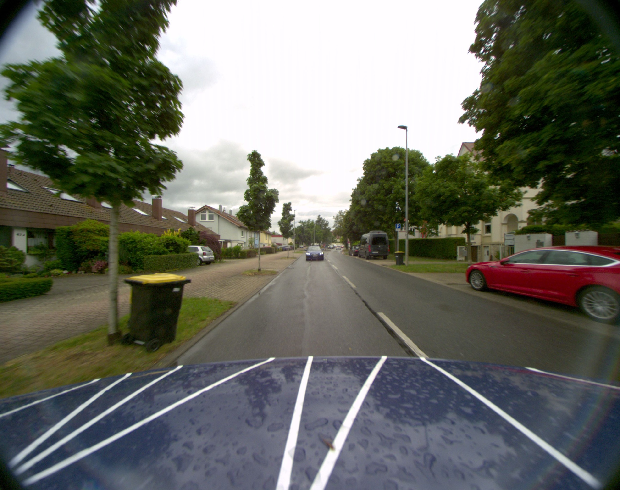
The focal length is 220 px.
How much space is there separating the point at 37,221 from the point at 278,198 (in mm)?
11393

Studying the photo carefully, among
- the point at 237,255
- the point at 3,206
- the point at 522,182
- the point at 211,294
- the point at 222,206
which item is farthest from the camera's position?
the point at 222,206

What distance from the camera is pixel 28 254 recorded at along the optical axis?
33.7 feet

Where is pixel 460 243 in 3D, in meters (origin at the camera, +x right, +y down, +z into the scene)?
(13.91, -0.33, 20.33)

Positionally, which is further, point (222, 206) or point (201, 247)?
point (222, 206)

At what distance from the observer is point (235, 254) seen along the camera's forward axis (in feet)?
86.3

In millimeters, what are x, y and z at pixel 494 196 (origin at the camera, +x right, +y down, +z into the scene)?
(8992, -2479, 10681)

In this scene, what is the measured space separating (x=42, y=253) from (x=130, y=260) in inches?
156

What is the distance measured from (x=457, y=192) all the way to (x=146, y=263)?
1619 centimetres

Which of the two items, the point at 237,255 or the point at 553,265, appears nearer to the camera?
the point at 553,265

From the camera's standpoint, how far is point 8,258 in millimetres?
9242

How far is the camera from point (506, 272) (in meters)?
5.73

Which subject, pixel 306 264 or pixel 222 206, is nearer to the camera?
pixel 306 264

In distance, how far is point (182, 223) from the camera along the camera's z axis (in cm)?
2529

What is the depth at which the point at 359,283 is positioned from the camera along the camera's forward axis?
9340 millimetres

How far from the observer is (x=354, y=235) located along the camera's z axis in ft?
128

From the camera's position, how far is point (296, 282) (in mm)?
9884

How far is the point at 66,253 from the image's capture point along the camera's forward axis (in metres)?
10.7

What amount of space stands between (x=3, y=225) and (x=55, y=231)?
84.2 inches

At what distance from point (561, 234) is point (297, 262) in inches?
715

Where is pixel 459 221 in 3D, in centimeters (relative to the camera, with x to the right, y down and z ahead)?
(792, -140, 1166)

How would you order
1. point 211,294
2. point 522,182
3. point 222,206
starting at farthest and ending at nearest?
point 222,206, point 211,294, point 522,182

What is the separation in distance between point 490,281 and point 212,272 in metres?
12.5
